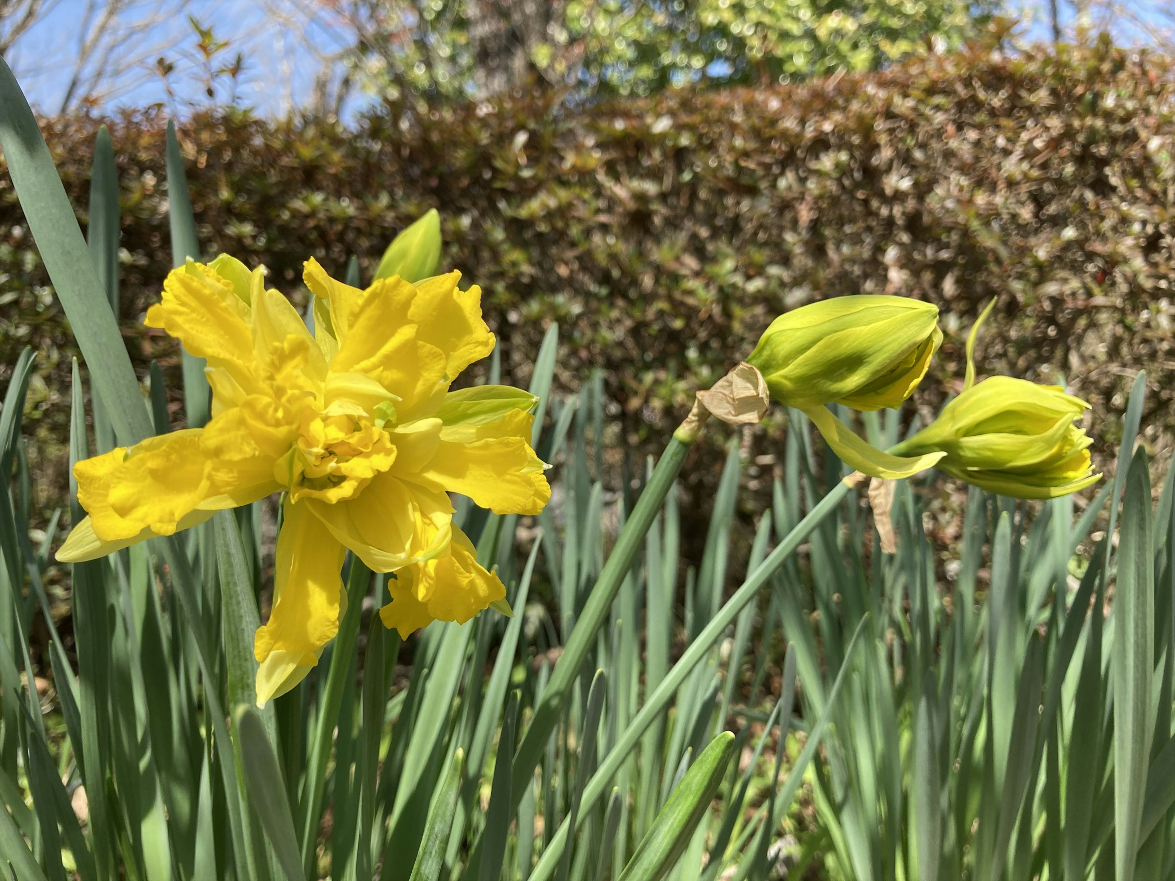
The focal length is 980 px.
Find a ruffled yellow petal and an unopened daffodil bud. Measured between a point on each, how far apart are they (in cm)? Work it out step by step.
Ruffled yellow petal: at (166, 484), depth ~ 16.5 cm
Unopened daffodil bud: at (1008, 435), depth ~ 22.5 cm
Offset in the image plane ~ 16.8 cm
Depth offset = 22.5 - 16.5 = 6.0 cm
Straight-line distance = sqrt(offset in the image plane**2 + depth offset**2) = sqrt(16.8**2 + 6.0**2) = 17.8 cm
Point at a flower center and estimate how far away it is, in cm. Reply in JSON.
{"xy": [336, 454], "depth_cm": 18.0}
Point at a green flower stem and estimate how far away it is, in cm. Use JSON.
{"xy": [599, 607], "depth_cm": 18.4}
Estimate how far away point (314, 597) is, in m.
0.174
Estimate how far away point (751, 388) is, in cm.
19.2
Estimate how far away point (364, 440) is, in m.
0.174
